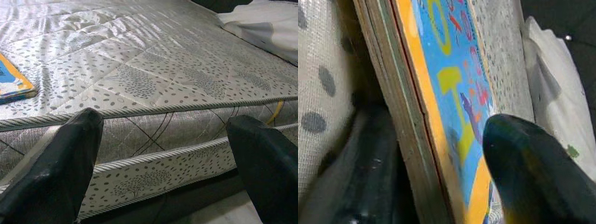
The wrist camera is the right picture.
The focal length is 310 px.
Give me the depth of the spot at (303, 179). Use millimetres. 73 millimetres.
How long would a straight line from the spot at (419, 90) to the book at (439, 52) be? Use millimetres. 36 millimetres.
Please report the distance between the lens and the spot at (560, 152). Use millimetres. 76 millimetres.
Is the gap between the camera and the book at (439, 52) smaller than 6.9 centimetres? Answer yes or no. No.
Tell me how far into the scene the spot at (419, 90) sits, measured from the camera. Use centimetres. 9.0 centimetres.
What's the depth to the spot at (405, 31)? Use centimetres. 8.7 centimetres.
